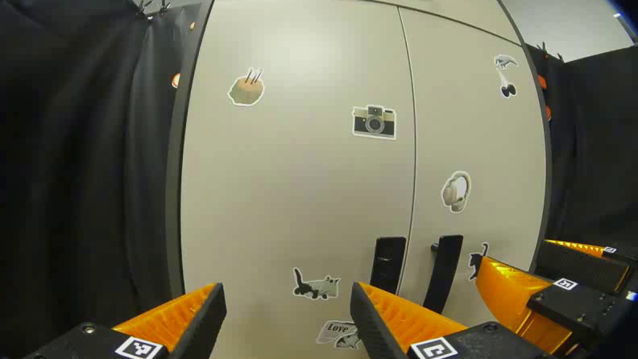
Operator: Is the spot at pixel <250, 245> or the spot at pixel <504, 220> the nearer one?
Robot: It looks like the spot at pixel <250, 245> is nearer.
Operator: Find the depth of the spot at pixel <271, 275>.
Robot: 248 mm.
Operator: Report the depth value at the spot at pixel <371, 144>.
Robot: Roughly 262 mm from the viewpoint.
Operator: Please verify whether the lens is less than 400 mm from the spot at pixel <241, 107>. True or false?
Robot: true
Operator: What distance is there between the spot at pixel <231, 193> and the spot at pixel <366, 154>?
Robot: They're about 143 mm apart.
Operator: Quick check: how far is the spot at pixel <271, 275> from the spot at pixel <241, 107>?
Robot: Roughly 201 mm.
Operator: Calculate the distance from the spot at pixel <250, 245> to the spot at pixel <371, 144>.
Robot: Around 171 mm, point to point.
Operator: Say the depth of the spot at pixel <231, 193>.
Robot: The camera is 243 mm from the spot at pixel <231, 193>.
